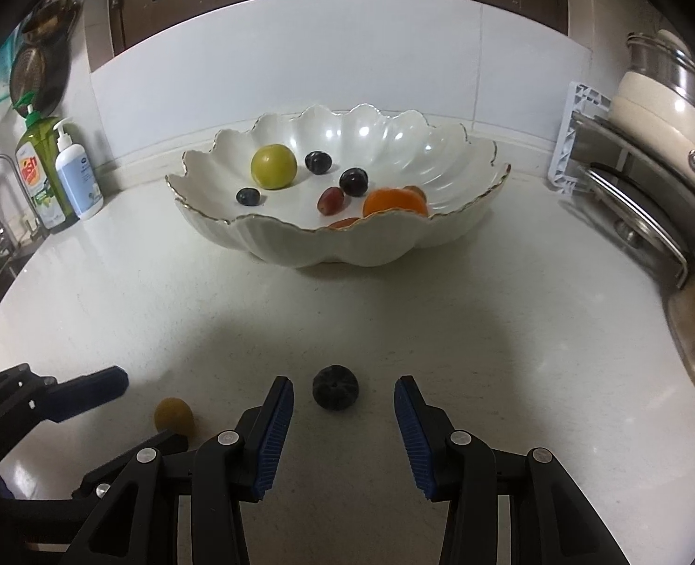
Measured from the camera, the spot at pixel (510, 101) is 29 centimeters away.
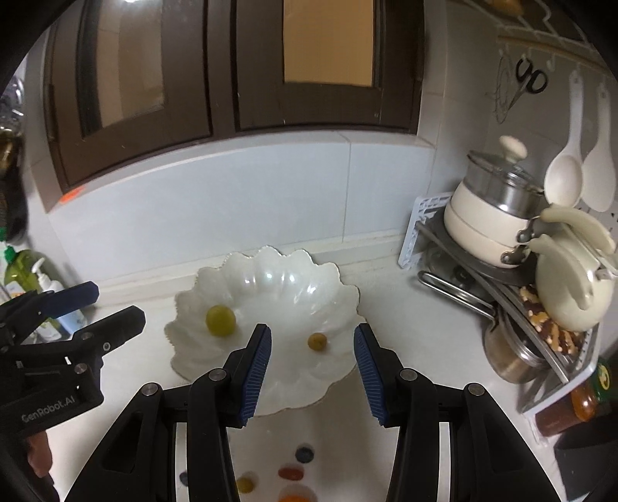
Measured from the camera, the spot at pixel (495, 338) is 29 centimeters away.
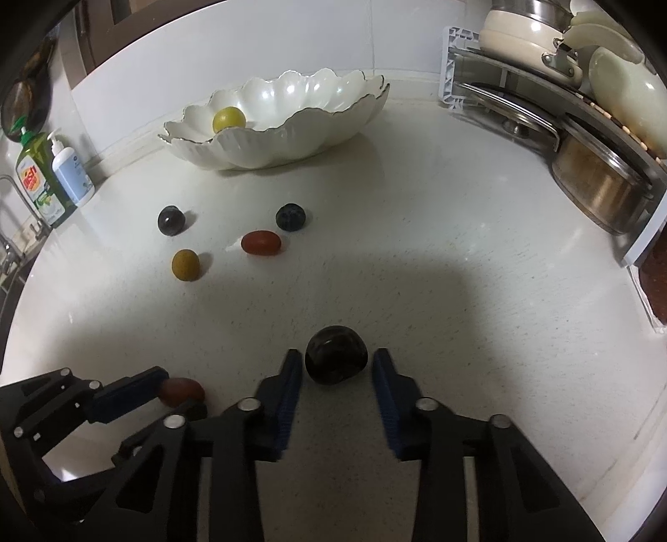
Measured from the camera, the spot at pixel (359, 111) is 19 centimeters away.
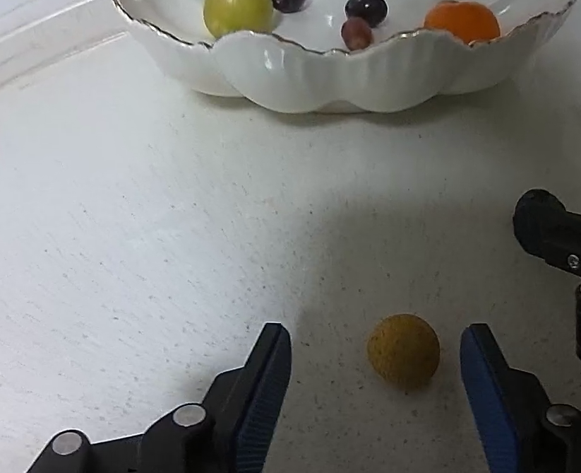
Measured from the camera, the spot at pixel (560, 187) is 17 centimeters away.
